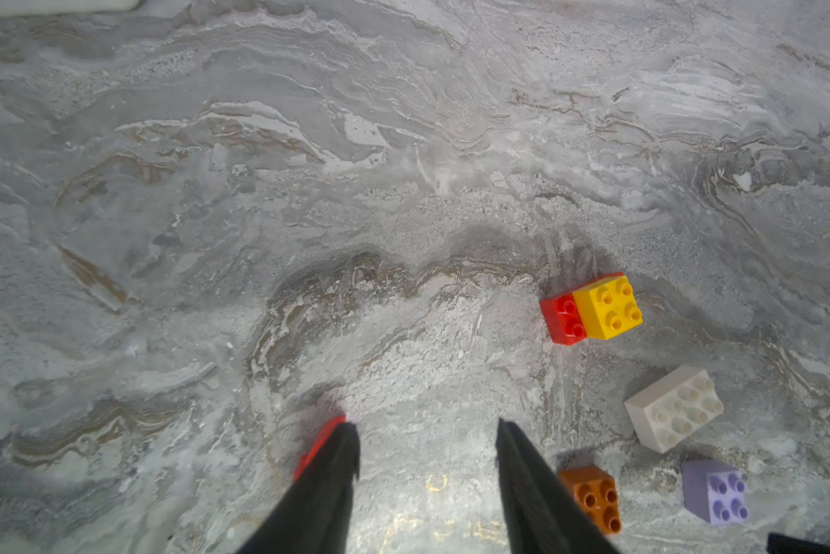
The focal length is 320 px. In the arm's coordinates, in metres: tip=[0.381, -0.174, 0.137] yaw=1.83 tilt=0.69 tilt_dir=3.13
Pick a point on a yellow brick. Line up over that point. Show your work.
Yellow brick: at (605, 301)
Going straight down, the gripper lands at: (390, 378)
Error right in the image ≈ 0.141 m
Error up in the image ≈ 0.047 m
Image right, in the arm's axes = (cos(yaw), sin(yaw)) = (cos(1.83), sin(1.83)) = (-0.256, 0.967)
Image up, in the arm's axes = (-sin(yaw), cos(yaw)) = (-0.967, -0.256)
Move = error right * image right + error up * image up = 0.141 * (-0.256, 0.967) + 0.047 * (-0.967, -0.256) = (-0.082, 0.124) m
Target = tip + move = (0.381, -0.174) + (-0.082, 0.124) = (0.299, -0.050) m
Length of the move = sqrt((-0.082)^2 + 0.124^2) = 0.149 m
Lined up already (within 0.02 m)? 0.149 >= 0.02, so no
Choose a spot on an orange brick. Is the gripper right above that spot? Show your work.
Orange brick: at (589, 483)
Going straight down, the gripper lands at: (390, 378)
Error right in the image ≈ 0.132 m
Error up in the image ≈ -0.065 m
Image right, in the arm's axes = (cos(yaw), sin(yaw)) = (cos(1.83), sin(1.83)) = (-0.256, 0.967)
Image up, in the arm's axes = (-sin(yaw), cos(yaw)) = (-0.967, -0.256)
Move = error right * image right + error up * image up = 0.132 * (-0.256, 0.967) + (-0.065) * (-0.967, -0.256) = (0.029, 0.144) m
Target = tip + move = (0.381, -0.174) + (0.029, 0.144) = (0.410, -0.030) m
Length of the move = sqrt(0.029^2 + 0.144^2) = 0.147 m
Lined up (within 0.02 m)? 0.147 >= 0.02, so no
